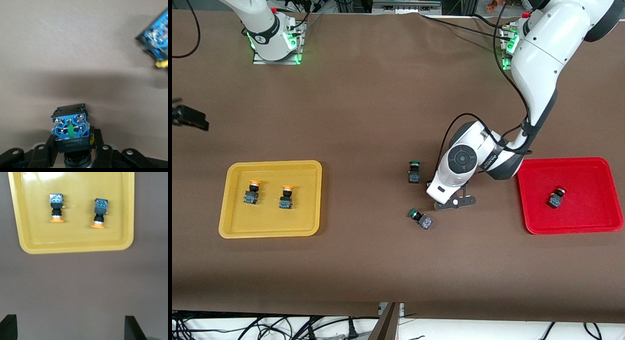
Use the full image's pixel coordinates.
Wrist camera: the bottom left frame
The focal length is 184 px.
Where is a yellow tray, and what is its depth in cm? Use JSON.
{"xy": [74, 249], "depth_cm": 55.0}
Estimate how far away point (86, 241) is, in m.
0.562
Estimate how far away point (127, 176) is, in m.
0.490
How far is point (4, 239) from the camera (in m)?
0.573
